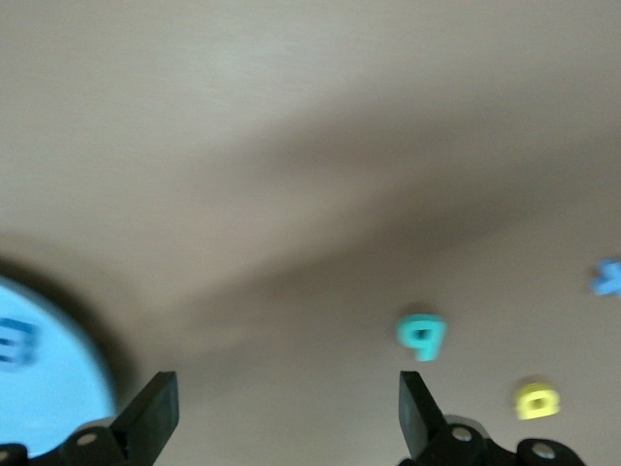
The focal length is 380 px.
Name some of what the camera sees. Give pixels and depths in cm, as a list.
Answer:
- blue plate (49, 380): 25.6 cm

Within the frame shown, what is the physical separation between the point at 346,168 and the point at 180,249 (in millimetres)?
113

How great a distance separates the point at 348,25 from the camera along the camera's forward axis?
0.622 feet

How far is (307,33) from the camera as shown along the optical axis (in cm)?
19.1

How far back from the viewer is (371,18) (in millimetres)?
188

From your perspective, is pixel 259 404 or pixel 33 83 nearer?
pixel 33 83

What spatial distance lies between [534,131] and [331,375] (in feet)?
0.655

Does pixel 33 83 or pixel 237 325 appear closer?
pixel 33 83

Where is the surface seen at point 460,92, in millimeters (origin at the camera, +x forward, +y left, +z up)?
(200, -79, 77)

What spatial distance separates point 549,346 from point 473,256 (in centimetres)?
9.1

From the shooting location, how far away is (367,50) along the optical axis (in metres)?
0.193

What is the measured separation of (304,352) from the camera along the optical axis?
259 mm

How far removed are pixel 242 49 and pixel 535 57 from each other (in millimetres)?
153

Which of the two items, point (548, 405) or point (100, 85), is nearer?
point (100, 85)

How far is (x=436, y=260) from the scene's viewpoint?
23.4cm

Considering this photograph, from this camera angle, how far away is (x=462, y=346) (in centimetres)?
25.6

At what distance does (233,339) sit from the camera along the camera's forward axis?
255 millimetres

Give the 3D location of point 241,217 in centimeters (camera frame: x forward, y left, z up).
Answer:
(22.5, 4.3, 1.2)
